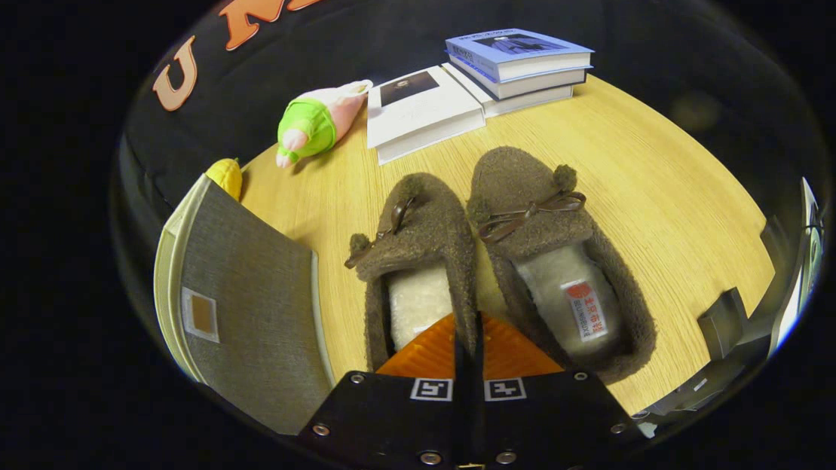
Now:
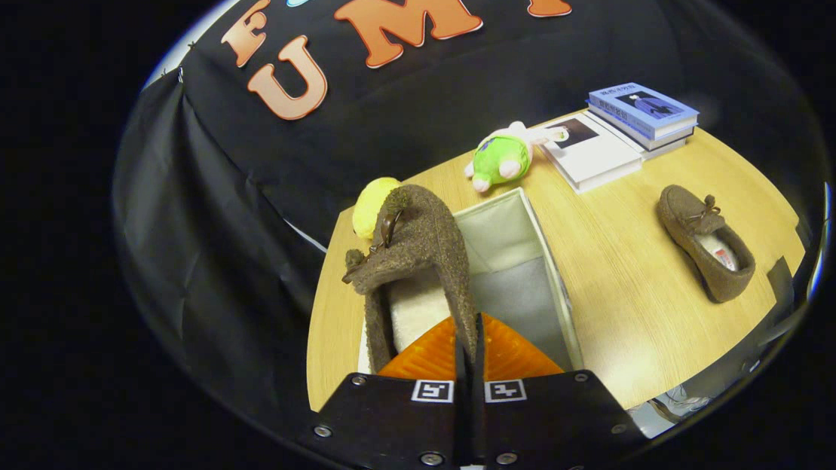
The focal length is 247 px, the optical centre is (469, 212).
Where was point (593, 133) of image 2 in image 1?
[433, 85]
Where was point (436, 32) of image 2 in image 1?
[292, 5]
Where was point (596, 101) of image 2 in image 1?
[451, 47]
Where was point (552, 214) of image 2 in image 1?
[340, 194]
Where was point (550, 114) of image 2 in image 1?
[412, 71]
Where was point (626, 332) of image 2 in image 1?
hidden
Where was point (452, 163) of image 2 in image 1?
hidden
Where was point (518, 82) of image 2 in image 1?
[373, 38]
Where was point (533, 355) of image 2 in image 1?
on the gripper
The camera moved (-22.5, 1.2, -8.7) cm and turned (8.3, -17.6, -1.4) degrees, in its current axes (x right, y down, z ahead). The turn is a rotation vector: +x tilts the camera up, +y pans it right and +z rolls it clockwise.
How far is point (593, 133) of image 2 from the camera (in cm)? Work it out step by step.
Same point in image 1: (433, 85)
Lens distortion: too large to triangulate
Depth by eye ≈ 49.9 cm
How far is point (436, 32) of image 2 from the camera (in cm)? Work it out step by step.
Same point in image 1: (292, 5)
Lens distortion: too large to triangulate
Depth by eye ≈ 50.4 cm
